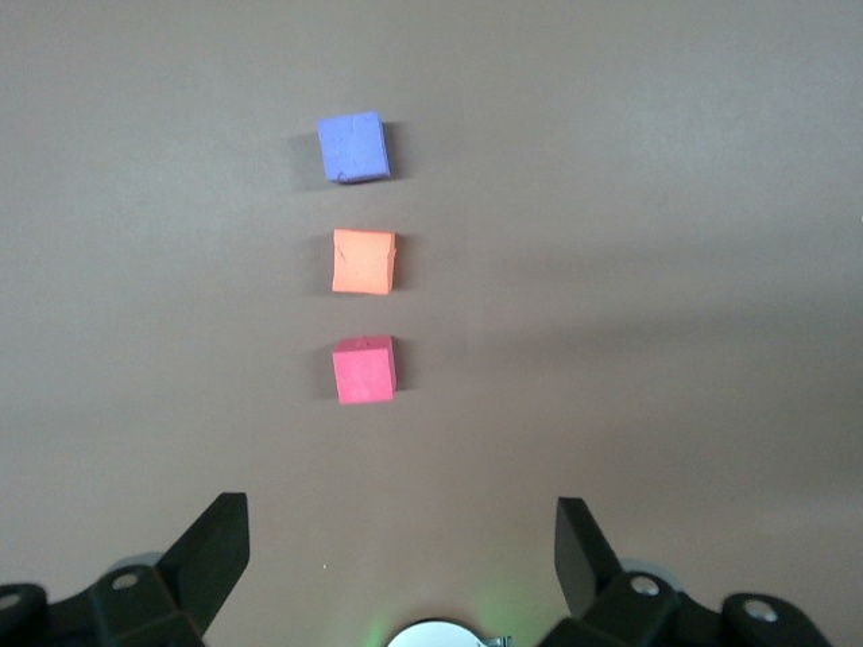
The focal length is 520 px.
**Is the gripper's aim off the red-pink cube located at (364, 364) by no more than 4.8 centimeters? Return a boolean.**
false

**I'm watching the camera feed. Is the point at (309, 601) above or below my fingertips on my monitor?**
below

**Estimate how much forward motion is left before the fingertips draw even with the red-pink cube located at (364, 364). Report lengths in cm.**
40.2

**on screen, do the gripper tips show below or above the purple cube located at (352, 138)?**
below

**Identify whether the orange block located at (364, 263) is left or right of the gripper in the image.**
left

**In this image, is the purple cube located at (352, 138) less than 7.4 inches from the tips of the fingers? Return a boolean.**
false

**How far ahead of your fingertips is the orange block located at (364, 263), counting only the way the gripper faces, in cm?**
38.5

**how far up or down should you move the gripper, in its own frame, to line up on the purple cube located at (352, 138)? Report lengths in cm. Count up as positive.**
21.9

